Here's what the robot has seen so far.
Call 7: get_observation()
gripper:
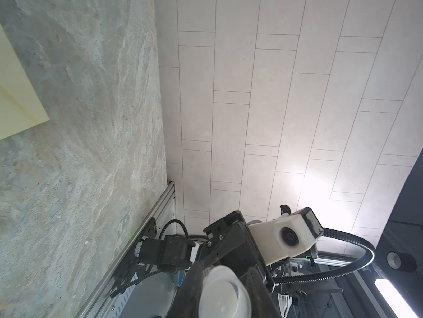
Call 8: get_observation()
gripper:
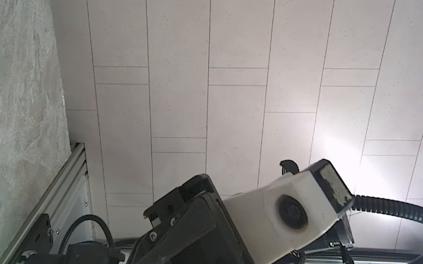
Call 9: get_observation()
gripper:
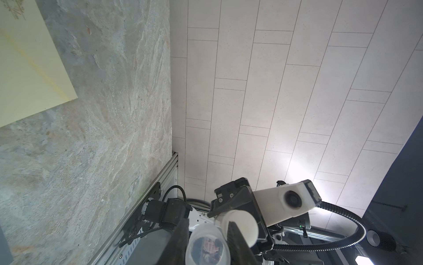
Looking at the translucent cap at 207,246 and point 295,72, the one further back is point 295,72.
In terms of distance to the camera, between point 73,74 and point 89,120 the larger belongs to point 89,120.
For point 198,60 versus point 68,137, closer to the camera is point 68,137.
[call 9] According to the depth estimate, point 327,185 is twenty-seven inches from the camera.
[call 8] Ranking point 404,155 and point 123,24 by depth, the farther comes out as point 404,155.
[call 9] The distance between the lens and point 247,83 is twenty-four inches.
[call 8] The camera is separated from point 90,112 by twenty-eight inches.
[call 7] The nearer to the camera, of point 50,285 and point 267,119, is point 50,285.
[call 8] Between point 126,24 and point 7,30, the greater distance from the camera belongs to point 126,24.
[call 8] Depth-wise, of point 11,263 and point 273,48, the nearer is point 11,263.
